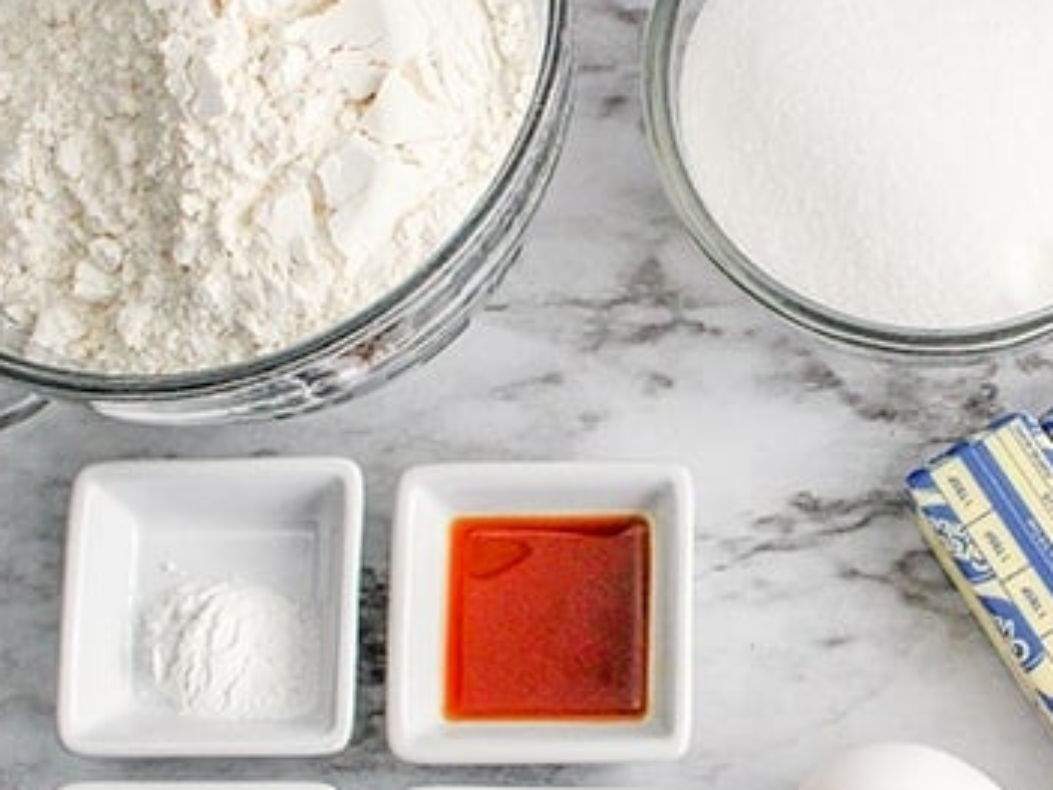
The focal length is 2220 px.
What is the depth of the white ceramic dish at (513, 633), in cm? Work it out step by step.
Opposite edges: (389, 614), (691, 614)
Real size ~ 6.8 cm
Apparent size = 691 - 389 = 302 px
Depth = focal length * real size / apparent size = 2220 * 6.8 / 302 = 50.0 cm
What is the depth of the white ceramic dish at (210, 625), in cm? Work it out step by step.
Opposite edges: (59, 610), (358, 610)
Real size ~ 6.8 cm
Apparent size = 358 - 59 = 299 px
Depth = focal length * real size / apparent size = 2220 * 6.8 / 299 = 50.5 cm
